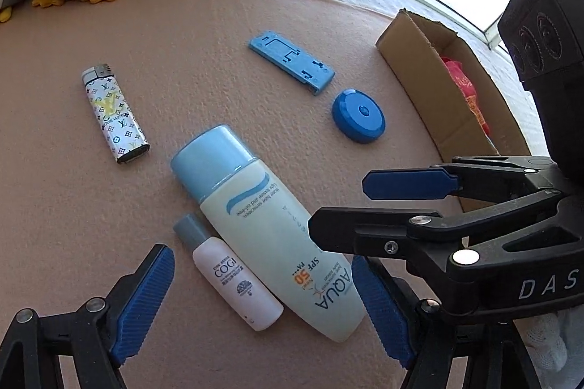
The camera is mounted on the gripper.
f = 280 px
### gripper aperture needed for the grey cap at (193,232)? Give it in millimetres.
15

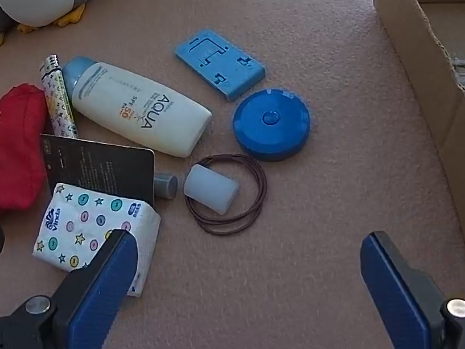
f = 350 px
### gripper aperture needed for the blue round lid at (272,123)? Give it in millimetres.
49

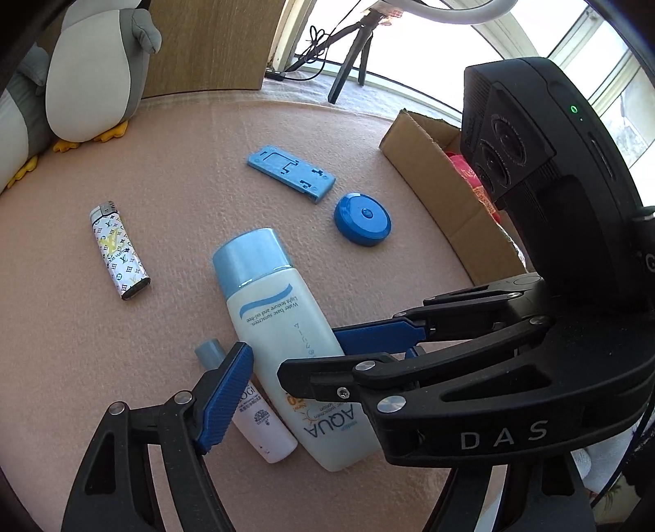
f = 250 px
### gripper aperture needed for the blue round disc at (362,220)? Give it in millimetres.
48

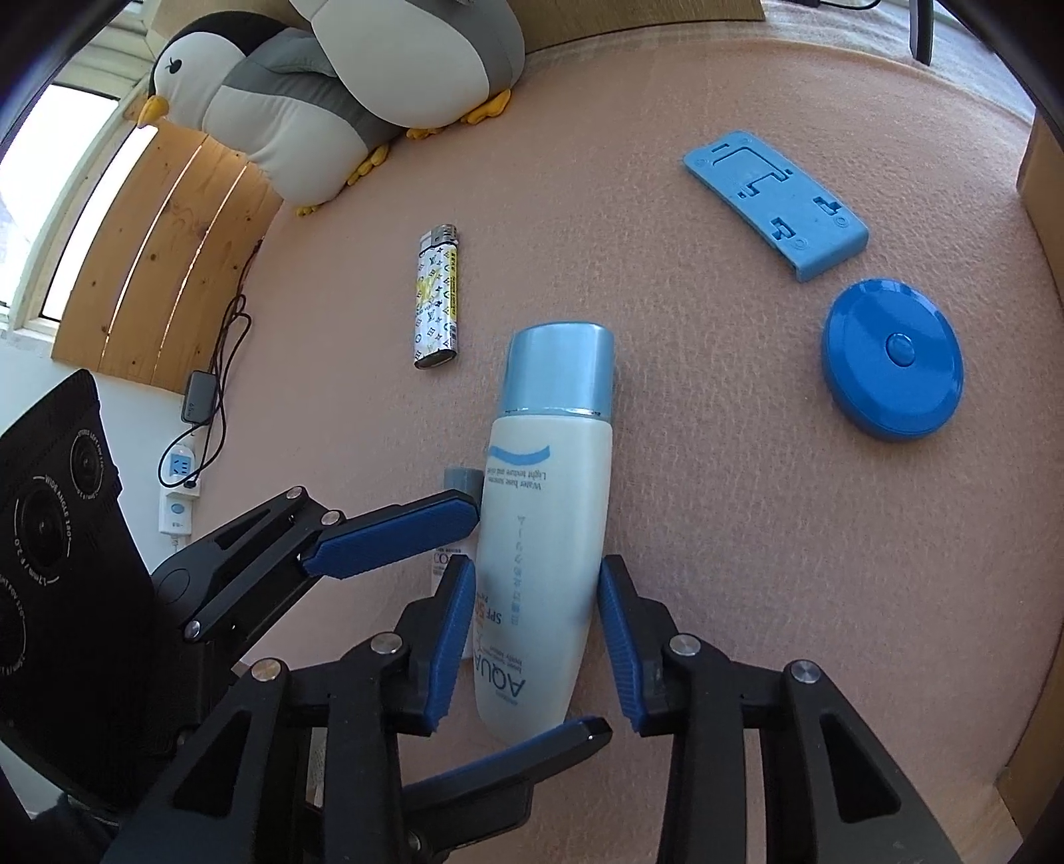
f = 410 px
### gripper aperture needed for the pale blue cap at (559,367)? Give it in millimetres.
32

